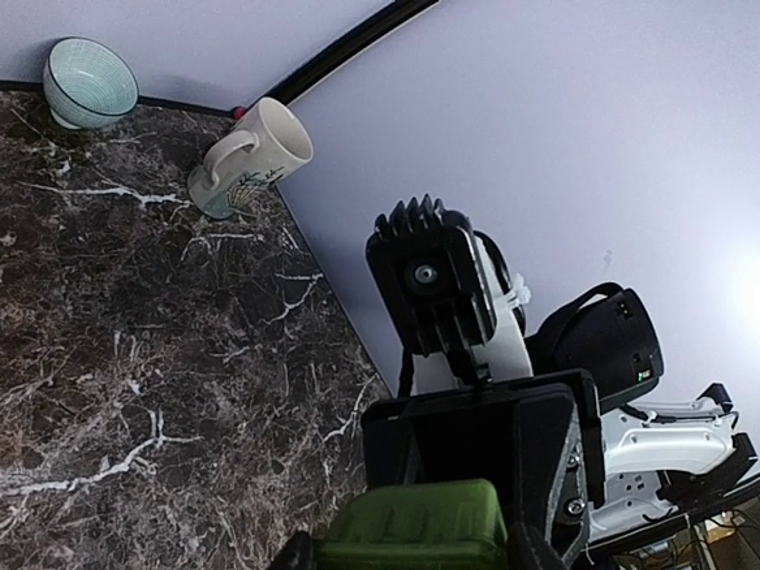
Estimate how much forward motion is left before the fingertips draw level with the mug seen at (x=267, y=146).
About 39.9 cm

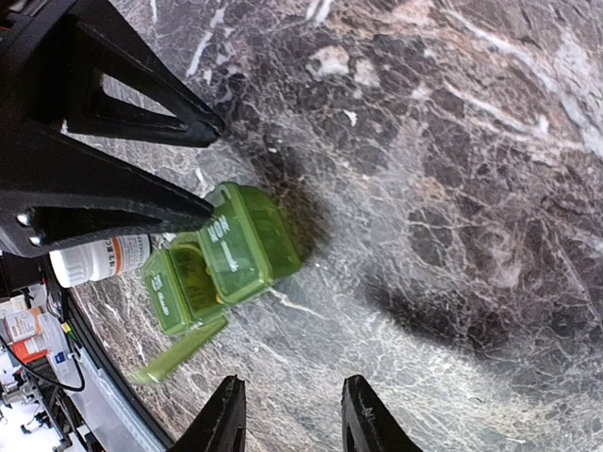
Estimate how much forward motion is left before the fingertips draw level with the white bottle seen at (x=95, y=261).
About 7.3 cm

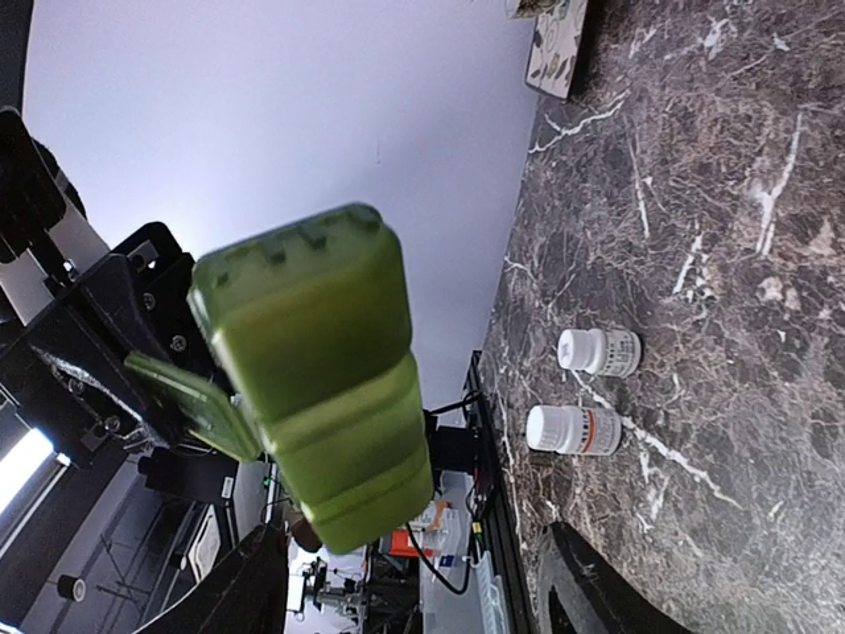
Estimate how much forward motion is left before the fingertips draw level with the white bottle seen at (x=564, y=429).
About 15.2 cm

